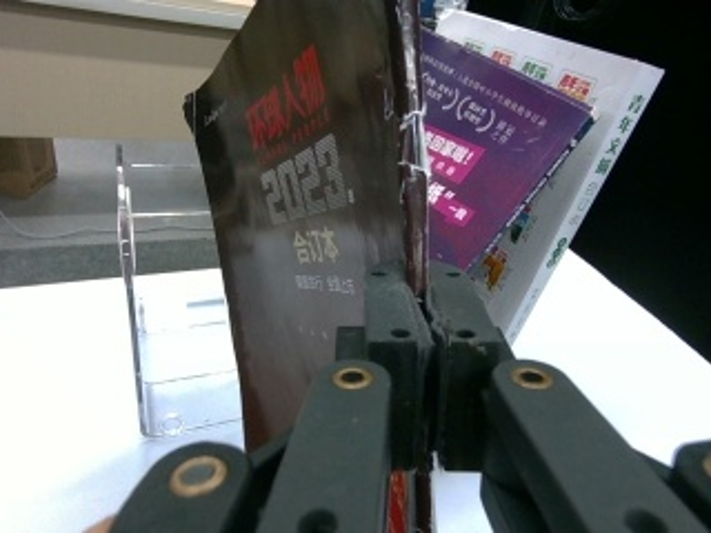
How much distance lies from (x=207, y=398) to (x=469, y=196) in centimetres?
23.4

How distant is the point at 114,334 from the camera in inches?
15.25

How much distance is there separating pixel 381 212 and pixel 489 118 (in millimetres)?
168

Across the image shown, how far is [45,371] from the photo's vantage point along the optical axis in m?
0.348

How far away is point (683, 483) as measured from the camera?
2.10 inches

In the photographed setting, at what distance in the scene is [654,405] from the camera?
42.5 centimetres

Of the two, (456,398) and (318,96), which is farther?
(318,96)

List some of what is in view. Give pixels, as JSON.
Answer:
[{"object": "clear rack", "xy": [165, 323]}]

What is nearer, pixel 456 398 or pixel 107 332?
pixel 456 398

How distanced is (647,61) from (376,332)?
4.405 feet

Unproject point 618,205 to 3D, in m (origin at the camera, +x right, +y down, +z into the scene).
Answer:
(0.660, -0.153, 1.181)

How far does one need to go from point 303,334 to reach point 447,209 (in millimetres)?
119

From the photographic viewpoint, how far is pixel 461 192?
26.7 centimetres

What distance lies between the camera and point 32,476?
286mm

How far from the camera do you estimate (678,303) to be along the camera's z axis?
1.068 metres

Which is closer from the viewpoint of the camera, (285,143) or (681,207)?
(285,143)

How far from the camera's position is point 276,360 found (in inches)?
8.96

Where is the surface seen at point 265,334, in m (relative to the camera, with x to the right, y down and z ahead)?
(-0.043, 0.033, 0.233)
